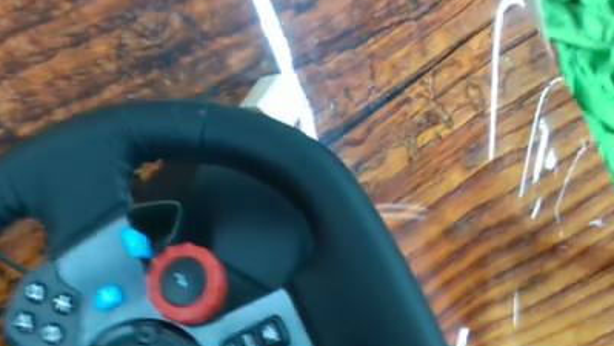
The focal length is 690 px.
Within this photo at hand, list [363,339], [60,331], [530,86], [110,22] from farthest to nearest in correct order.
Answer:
[530,86] → [110,22] → [60,331] → [363,339]

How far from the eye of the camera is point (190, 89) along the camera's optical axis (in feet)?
1.579

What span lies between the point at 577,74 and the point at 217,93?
1224 mm

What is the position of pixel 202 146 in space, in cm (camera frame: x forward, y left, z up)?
(32.1, 4.9, 1.2)

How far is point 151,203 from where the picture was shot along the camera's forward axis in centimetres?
36.8

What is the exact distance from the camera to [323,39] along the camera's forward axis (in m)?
0.541

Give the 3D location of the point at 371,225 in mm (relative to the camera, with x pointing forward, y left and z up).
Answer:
(290, -27, -22)

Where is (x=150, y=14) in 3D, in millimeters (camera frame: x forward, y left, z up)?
(465, 106, 107)

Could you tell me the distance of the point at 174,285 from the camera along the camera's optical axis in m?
0.304

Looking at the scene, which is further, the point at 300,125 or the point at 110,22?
the point at 300,125

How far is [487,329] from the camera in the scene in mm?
628

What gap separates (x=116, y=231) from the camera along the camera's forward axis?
319mm

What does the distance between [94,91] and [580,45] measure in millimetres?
1294

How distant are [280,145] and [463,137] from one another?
1.126ft

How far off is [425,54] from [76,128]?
13.76 inches

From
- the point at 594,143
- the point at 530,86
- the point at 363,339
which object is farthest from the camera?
the point at 530,86

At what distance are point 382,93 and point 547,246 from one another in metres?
0.194

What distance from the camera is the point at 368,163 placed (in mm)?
566

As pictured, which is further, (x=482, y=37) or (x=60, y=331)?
(x=482, y=37)

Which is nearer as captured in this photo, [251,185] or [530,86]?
[251,185]

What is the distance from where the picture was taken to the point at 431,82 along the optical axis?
598 mm

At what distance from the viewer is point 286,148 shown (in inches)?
12.09

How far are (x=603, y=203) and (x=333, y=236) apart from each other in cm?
35.7
